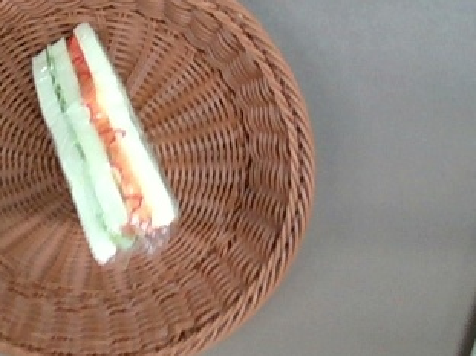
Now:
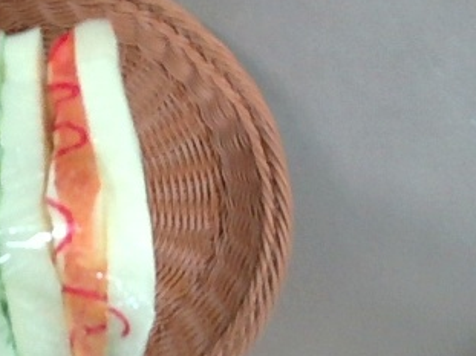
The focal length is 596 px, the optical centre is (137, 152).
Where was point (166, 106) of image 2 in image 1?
[157, 45]
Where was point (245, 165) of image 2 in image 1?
[243, 64]
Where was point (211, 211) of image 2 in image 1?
[232, 120]
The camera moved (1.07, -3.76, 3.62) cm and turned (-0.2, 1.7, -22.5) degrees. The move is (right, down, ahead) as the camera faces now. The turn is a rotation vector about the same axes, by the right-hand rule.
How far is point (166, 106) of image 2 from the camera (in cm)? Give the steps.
Match in image 1: (157, 45)
Lens distortion: small
Corrected for the turn = (157, 45) rotated by (0.2, -1.7, 22.5) degrees = (180, 55)
Disparity in y = 55 - 106 = -51 px
Pixels from centre = 55 - 152 = -97 px
Depth = (focal length * move down - pixels from centre * move ahead) / disparity = (596 * (-3.76) - (-97) * 3.62) / (-51) = (-2240.96 - (-351.14)) / (-51) = -1889.82 / (-51) = 37.1 cm
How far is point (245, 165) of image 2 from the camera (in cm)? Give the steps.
Match in image 1: (243, 64)
Lens distortion: small
Corrected for the turn = (243, 64) rotated by (0.2, -1.7, 22.5) degrees = (251, 106)
Disparity in y = 106 - 165 = -59 px
Pixels from centre = 106 - 152 = -46 px
Depth = (focal length * move down - pixels from centre * move ahead) / disparity = (596 * (-3.76) - (-46) * 3.62) / (-59) = (-2240.96 - (-166.52)) / (-59) = -2074.44 / (-59) = 35.2 cm
